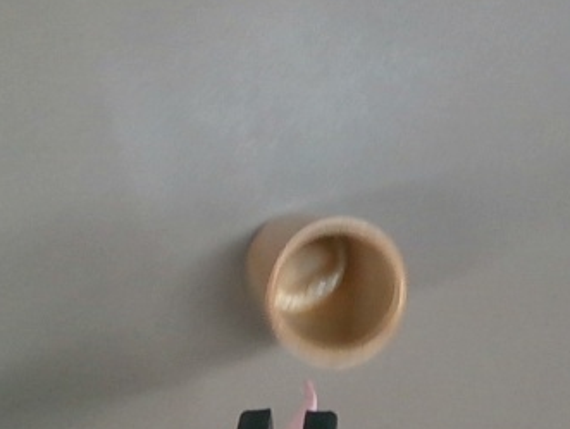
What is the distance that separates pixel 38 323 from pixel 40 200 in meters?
0.085

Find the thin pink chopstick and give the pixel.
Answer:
(298, 412)

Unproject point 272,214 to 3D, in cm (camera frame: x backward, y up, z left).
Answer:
(-49.5, 0.0, 0.8)

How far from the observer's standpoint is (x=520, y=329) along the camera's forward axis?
21.03 inches

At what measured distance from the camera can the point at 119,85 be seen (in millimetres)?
471

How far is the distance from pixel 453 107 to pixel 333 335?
0.208 meters

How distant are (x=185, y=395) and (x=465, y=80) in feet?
1.049

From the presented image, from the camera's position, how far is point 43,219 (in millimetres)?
470

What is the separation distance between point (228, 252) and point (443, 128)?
191 mm

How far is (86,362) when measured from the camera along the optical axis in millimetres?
482

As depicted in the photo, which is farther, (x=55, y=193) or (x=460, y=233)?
(x=460, y=233)

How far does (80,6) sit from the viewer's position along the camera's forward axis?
46.3cm

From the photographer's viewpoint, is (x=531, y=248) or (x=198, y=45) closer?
(x=198, y=45)

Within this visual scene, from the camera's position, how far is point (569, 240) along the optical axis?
535 millimetres

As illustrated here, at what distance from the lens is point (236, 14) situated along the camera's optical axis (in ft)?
1.575

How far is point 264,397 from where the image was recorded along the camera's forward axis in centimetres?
50.5

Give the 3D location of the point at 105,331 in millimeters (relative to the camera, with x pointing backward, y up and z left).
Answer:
(-482, -83, 126)

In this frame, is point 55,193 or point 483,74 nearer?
point 55,193
